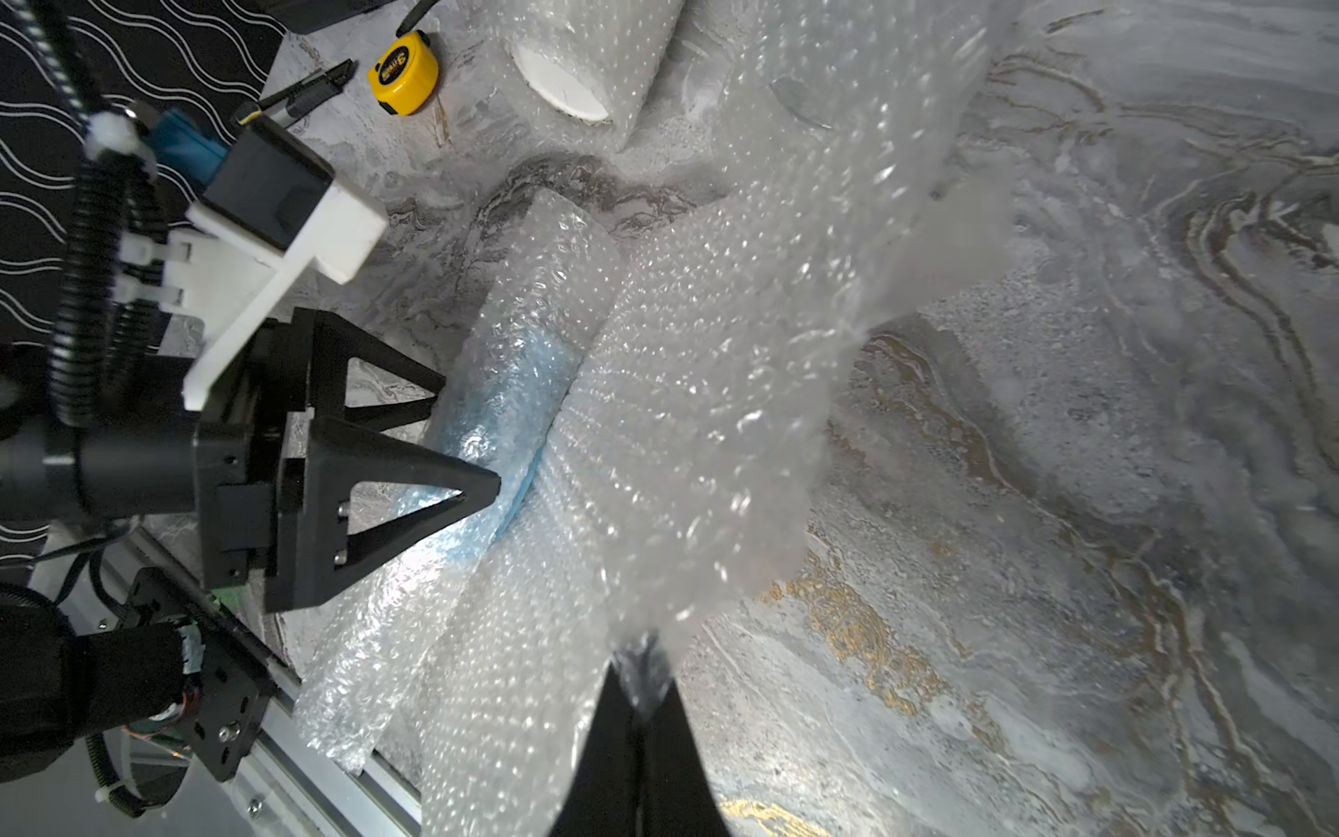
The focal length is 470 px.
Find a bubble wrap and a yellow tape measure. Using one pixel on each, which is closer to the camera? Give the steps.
Bubble wrap: at (560, 280), depth: about 26.5 cm
Yellow tape measure: at (402, 77), depth: about 38.0 cm
Comparison: 26.5 < 38.0
Closer: bubble wrap
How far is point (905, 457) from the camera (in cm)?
22.4
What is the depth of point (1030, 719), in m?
0.191
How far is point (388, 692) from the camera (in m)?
0.249
